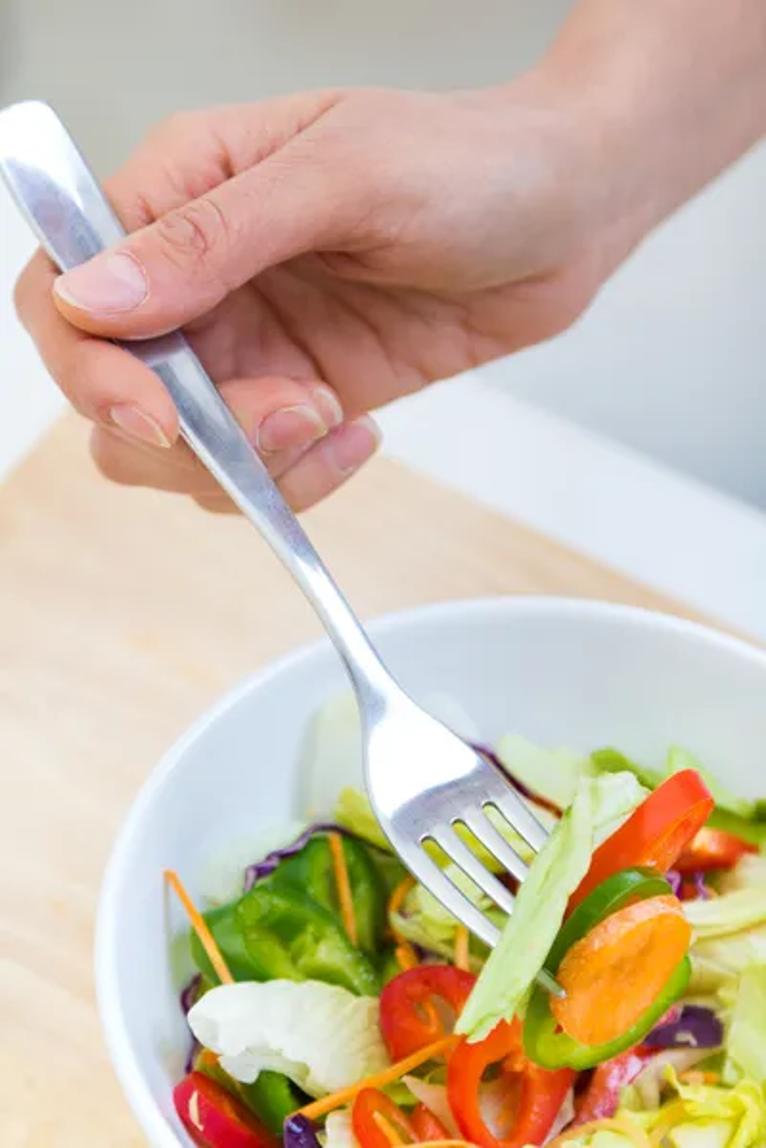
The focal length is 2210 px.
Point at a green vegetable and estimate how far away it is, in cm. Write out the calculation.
Pixel: (546, 902)
Opposite edges: (472, 1037), (619, 773)
Size in pixels = √((619 − 472)² + (1037 − 773)²) = 302 px
Actual size ≈ 5.7 cm
Depth = focal length × actual size / size in pixels = 2210 × 5.7 / 302 = 41.7 cm
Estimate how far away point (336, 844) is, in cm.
47.6
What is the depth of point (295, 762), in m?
0.49
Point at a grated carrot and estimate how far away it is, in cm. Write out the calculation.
Pixel: (378, 1078)
Opposite edges: (295, 1114), (458, 1037)
Size in pixels = √((458 − 295)² + (1114 − 1037)²) = 180 px
Actual size ≈ 3.5 cm
Depth = focal length × actual size / size in pixels = 2210 × 3.5 / 180 = 43.0 cm
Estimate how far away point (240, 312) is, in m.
0.55
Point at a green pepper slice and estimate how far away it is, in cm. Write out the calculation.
Pixel: (569, 934)
Opposite edges: (554, 1068), (644, 869)
Size in pixels = √((644 − 554)² + (1068 − 869)²) = 218 px
Actual size ≈ 4.1 cm
Depth = focal length × actual size / size in pixels = 2210 × 4.1 / 218 = 41.6 cm
